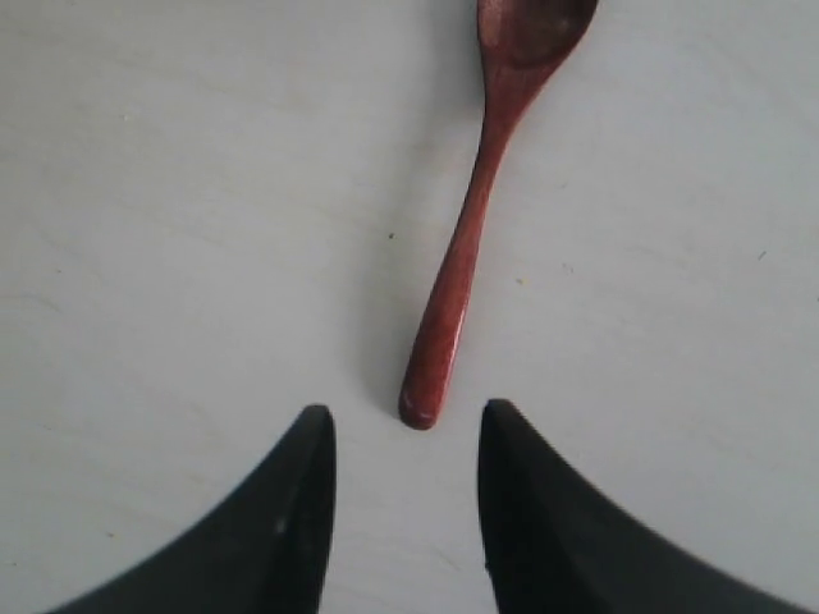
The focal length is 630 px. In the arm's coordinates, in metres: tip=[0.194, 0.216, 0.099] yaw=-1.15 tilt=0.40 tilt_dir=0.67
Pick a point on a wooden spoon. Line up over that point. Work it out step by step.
Wooden spoon: pixel (527, 37)
Spot straight below the gripper: (428, 379)
Offset right in the image ≈ 0.031 m
Offset up in the image ≈ 0.119 m
Image right, in the arm's axes = (cos(yaw), sin(yaw)) = (cos(-1.15), sin(-1.15)) = (0.408, -0.913)
Image up, in the arm's axes = (-sin(yaw), cos(yaw)) = (0.913, 0.408)
Move = offset right × image right + offset up × image up = 0.031 × (0.408, -0.913) + 0.119 × (0.913, 0.408) = (0.121, 0.020) m
Goal = tip + move = (0.194, 0.216) + (0.121, 0.020) = (0.315, 0.236) m
Length of the move = √(0.121² + 0.020²) = 0.123 m
Lined up before the move (within 0.02 m)? 0.123 ≥ 0.02, so no
